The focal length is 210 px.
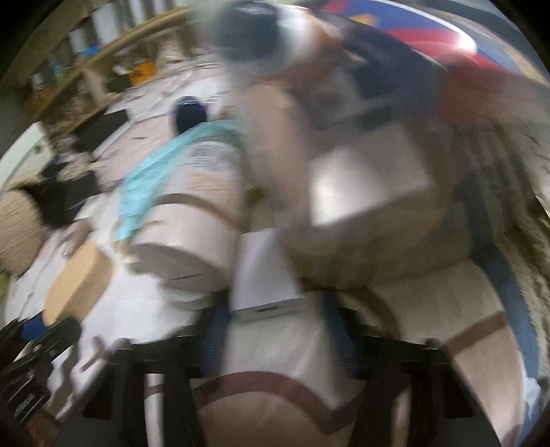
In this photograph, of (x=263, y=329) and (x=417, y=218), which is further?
(x=263, y=329)

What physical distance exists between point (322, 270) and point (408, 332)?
63 mm

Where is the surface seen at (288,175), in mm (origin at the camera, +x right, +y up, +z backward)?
(5, 25, -86)

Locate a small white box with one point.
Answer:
[265, 282]

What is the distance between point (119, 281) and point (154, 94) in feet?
1.720

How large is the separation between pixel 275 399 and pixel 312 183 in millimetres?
102

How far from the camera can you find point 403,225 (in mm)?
61

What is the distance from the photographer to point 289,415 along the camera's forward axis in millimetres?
76

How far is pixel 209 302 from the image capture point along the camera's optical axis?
0.100 meters

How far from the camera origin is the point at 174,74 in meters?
0.451

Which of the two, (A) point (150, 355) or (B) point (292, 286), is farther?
(B) point (292, 286)

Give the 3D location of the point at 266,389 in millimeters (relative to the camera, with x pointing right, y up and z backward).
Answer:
(-5, -77, -86)

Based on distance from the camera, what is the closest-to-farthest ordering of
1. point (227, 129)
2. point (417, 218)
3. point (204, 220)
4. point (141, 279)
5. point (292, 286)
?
point (417, 218) → point (204, 220) → point (292, 286) → point (141, 279) → point (227, 129)

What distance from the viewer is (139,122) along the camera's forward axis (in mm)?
320

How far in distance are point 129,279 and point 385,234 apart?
163 mm

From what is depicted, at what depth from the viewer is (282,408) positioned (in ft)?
0.259

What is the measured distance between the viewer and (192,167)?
0.322 feet

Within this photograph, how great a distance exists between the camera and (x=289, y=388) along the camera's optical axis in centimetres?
8.6
